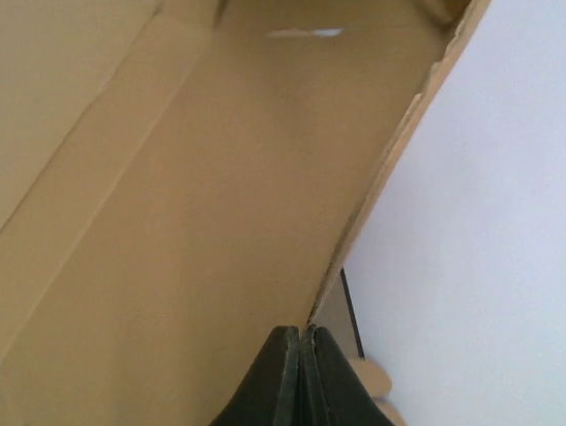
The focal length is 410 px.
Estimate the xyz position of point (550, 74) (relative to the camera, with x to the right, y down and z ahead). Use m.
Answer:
(0.310, -0.161, 0.452)

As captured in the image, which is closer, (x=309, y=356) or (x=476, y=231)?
(x=309, y=356)

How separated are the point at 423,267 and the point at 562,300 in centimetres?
16.5

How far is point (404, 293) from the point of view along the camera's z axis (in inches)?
22.56

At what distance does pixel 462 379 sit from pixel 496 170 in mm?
268

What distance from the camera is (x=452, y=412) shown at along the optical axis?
1.694ft

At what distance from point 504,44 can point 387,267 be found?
0.334 m

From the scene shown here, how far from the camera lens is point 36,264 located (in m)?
0.243

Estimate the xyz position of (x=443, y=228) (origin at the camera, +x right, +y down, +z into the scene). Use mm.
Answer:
(215, 21, 536)

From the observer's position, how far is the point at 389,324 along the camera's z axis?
58.7 cm

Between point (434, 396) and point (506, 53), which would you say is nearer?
point (506, 53)

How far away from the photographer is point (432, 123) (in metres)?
0.553

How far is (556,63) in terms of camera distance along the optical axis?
449 millimetres

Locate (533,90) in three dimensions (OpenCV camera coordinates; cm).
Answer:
(29.7, -14.5, 46.4)

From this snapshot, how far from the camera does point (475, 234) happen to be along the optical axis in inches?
19.92

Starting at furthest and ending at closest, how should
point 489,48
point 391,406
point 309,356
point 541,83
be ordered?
point 391,406 > point 489,48 > point 541,83 > point 309,356

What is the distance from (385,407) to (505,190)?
33.4cm

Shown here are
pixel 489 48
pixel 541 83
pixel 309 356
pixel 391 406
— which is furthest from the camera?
pixel 391 406

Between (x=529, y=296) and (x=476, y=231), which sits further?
(x=476, y=231)

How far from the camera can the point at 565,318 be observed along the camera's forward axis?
17.07 inches

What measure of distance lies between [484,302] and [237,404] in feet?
1.675

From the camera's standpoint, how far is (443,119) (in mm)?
543
